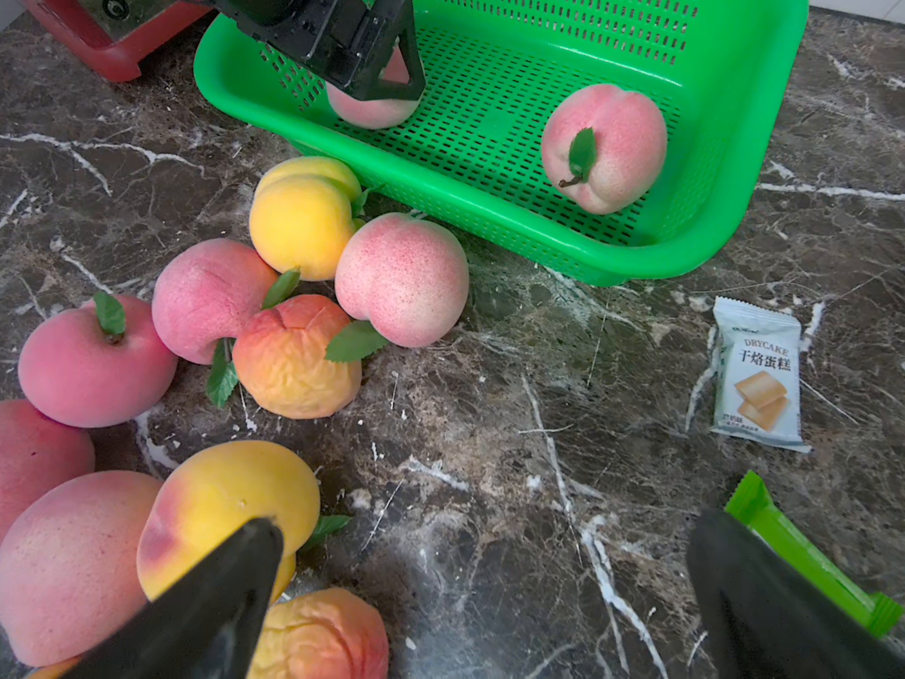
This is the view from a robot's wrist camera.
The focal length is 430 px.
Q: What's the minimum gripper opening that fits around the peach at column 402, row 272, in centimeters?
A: 7.8 centimeters.
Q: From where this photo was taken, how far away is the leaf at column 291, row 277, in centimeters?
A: 26.7 centimeters.
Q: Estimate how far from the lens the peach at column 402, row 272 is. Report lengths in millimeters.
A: 245 millimeters.
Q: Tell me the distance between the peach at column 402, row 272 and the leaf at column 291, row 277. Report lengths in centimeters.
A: 7.6 centimeters.
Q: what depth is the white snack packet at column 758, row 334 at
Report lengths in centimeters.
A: 27.7 centimeters.
